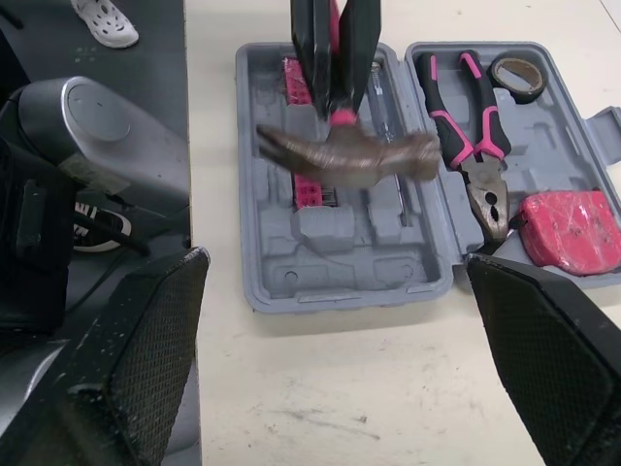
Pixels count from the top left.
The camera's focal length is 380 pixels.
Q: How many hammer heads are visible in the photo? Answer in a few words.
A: One hammer head
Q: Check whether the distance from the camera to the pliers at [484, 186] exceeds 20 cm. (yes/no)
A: yes
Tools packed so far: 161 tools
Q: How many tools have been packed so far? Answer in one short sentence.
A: So far, 161 tools have been packed.
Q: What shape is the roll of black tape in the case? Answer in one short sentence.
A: The roll of tape is ring-shaped.
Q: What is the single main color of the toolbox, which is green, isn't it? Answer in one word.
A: Gray
